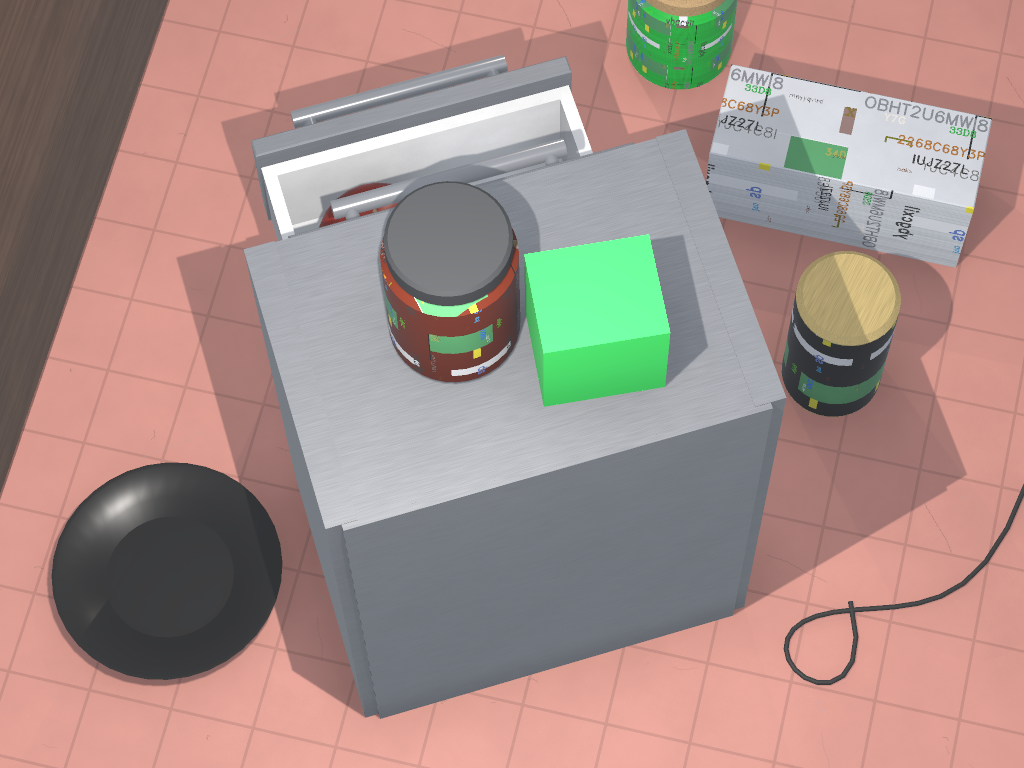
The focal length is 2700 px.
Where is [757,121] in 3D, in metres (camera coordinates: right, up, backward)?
(0.162, 0.174, -1.787)

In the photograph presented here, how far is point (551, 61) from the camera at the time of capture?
1665mm

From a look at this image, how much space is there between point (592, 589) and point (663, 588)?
0.06 m

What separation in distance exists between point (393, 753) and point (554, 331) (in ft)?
1.41

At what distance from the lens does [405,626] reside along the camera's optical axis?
157.0 cm

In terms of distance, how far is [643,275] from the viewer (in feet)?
4.55

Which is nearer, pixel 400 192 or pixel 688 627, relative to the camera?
pixel 400 192

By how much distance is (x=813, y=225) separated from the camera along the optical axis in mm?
1833

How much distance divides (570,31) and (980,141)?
31.4cm

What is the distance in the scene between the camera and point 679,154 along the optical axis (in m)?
1.49

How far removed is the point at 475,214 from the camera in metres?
1.36

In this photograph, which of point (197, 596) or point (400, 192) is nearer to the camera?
point (400, 192)

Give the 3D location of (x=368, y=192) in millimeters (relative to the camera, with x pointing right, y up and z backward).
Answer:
(-82, 110, -1552)

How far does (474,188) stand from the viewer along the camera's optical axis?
53.79 inches

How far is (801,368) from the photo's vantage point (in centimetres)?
174.7

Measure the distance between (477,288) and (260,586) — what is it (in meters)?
0.46

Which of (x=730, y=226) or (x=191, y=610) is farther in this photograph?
(x=730, y=226)
